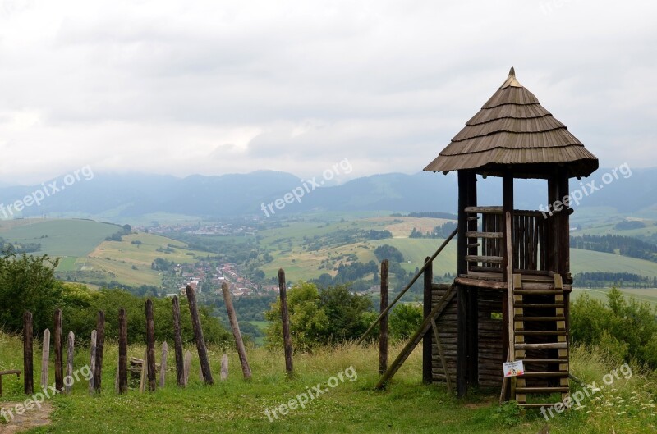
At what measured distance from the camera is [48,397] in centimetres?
1521

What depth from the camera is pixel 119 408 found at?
14109 mm

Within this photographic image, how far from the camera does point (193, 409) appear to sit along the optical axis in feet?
46.9

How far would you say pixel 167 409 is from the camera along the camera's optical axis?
14203mm

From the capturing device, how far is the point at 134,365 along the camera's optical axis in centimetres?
1816

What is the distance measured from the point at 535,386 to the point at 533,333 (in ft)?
10.2

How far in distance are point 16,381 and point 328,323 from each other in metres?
16.5

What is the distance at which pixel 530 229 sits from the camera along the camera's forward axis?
48.0 feet

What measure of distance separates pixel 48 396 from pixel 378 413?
26.2 ft

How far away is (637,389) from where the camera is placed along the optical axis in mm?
14547

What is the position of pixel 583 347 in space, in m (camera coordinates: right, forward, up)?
(8.20, 20.38, -4.20)

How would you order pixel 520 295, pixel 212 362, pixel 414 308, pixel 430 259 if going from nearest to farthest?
pixel 520 295, pixel 430 259, pixel 212 362, pixel 414 308

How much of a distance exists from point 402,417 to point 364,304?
19.1m

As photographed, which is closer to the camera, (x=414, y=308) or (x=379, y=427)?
(x=379, y=427)

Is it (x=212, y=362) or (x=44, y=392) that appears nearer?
(x=44, y=392)

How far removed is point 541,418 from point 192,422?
7071 mm

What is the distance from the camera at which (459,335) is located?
15.2 meters

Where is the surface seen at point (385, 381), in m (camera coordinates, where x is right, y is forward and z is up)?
(1.46, 16.20, -4.22)

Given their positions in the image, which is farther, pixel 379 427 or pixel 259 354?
pixel 259 354

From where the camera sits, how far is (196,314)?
56.5 feet

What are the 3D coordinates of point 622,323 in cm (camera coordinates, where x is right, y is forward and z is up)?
(1435, 3097, -522)

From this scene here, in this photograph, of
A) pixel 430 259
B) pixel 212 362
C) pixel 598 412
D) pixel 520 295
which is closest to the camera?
pixel 598 412

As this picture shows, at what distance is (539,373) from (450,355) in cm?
332
